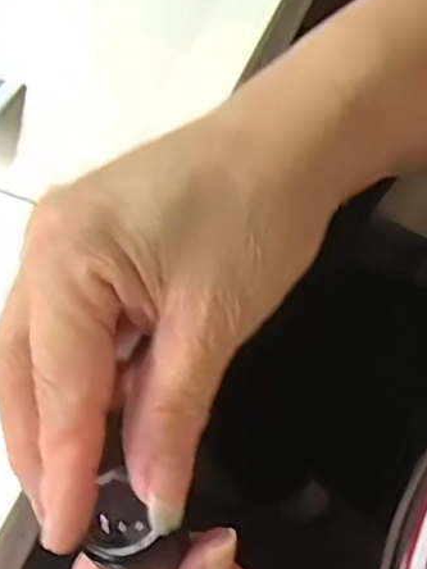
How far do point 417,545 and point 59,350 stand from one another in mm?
254

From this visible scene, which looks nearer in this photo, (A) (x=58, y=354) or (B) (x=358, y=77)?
(A) (x=58, y=354)

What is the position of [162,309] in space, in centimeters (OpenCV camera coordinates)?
(-1.3, 0.6, 18.0)

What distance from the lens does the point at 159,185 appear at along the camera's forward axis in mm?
175

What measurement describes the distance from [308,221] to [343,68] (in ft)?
0.139

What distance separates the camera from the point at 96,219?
0.173m

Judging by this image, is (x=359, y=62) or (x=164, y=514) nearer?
(x=164, y=514)

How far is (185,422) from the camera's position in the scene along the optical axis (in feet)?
0.599

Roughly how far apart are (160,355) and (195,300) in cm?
1.7

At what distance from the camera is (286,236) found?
0.181 metres

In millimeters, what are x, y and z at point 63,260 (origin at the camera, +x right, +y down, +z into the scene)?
(-35, -5, 171)

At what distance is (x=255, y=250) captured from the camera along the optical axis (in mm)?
178

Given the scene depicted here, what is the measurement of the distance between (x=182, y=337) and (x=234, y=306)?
0.015 metres

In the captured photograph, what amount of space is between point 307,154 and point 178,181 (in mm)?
34

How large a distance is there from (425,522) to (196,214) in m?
0.251

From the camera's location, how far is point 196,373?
179 millimetres

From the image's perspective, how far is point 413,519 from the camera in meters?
0.371

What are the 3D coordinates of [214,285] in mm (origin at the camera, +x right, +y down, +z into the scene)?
(0, 0, 176)

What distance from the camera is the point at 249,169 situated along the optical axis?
177 mm

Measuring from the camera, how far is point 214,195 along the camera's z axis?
6.91 inches

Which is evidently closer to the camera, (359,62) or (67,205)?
(67,205)
